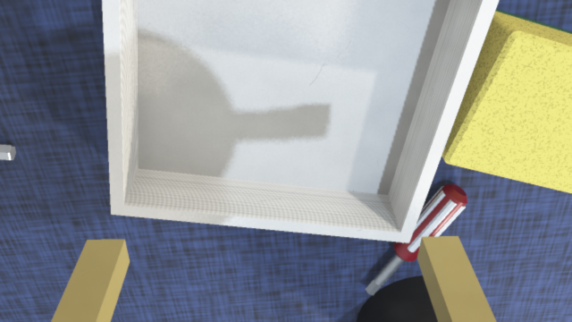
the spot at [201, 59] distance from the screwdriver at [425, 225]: 6.1 inches
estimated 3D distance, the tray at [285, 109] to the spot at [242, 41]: 1.6 inches
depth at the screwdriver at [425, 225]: 11.5 inches
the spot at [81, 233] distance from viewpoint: 12.0 inches
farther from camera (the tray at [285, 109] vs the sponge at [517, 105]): the tray
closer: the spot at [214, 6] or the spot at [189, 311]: the spot at [214, 6]
